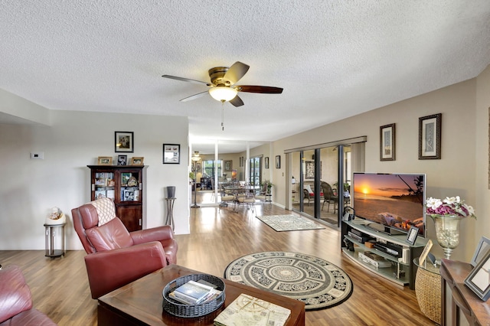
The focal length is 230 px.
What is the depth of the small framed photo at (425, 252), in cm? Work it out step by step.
Edge pixels: (431, 240), (419, 265)
Real size ≈ 27.8 cm
Size in the image = √((431 − 419)² + (265 − 240)²) = 28 px
Distance from the camera = focal length × real size / size in the image = 230 × 27.8 / 28 = 228.4 cm
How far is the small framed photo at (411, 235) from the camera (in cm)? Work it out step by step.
Edge pixels: (416, 226), (410, 244)
Real size ≈ 21.0 cm
Size in the image = √((416 − 410)² + (244 − 226)²) = 19 px
Distance from the camera = focal length × real size / size in the image = 230 × 21.0 / 19 = 254.2 cm
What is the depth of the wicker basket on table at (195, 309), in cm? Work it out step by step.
Edge pixels: (162, 295), (225, 295)
Real size ≈ 39.6 cm
Size in the image = 225 − 162 = 63 px
Distance from the camera = focal length × real size / size in the image = 230 × 39.6 / 63 = 144.6 cm
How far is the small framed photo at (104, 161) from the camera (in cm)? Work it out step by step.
Edge pixels: (97, 160), (112, 160)
Real size ≈ 27.4 cm
Size in the image = 112 − 97 = 15 px
Distance from the camera = focal length × real size / size in the image = 230 × 27.4 / 15 = 420.1 cm
